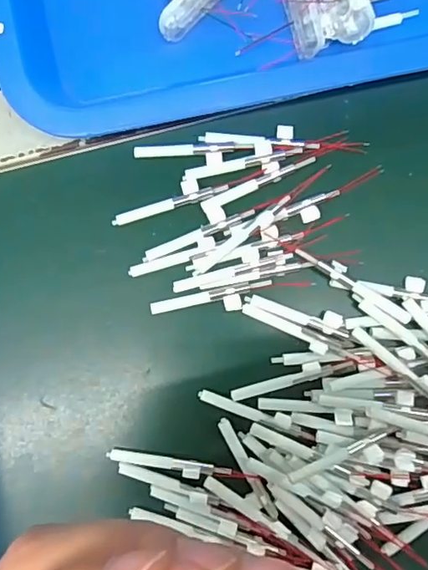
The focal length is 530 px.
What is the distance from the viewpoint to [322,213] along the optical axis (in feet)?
0.870

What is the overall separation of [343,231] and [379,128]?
0.056 metres

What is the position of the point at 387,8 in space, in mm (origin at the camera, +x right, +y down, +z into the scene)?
(86, -137, 266)

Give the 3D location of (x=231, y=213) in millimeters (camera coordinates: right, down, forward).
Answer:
(8, -36, 265)

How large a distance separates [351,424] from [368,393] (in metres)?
0.018

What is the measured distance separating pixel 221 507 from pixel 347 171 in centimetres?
17.4

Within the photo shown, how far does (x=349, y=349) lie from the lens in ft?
0.855

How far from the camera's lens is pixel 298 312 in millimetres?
262

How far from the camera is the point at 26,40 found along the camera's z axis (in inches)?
9.50

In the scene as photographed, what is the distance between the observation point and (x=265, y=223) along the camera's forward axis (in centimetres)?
25.5

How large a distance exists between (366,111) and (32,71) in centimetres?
16.4

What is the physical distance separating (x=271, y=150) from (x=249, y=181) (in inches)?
0.73

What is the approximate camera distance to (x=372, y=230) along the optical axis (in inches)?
10.56

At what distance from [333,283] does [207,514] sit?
4.93 inches

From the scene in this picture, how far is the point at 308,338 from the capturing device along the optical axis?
0.833 feet

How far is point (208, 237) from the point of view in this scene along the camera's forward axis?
261mm

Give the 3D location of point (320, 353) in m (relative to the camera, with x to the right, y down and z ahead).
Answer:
(0.050, 0.032, 0.251)

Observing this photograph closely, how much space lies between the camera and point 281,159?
26.6 centimetres
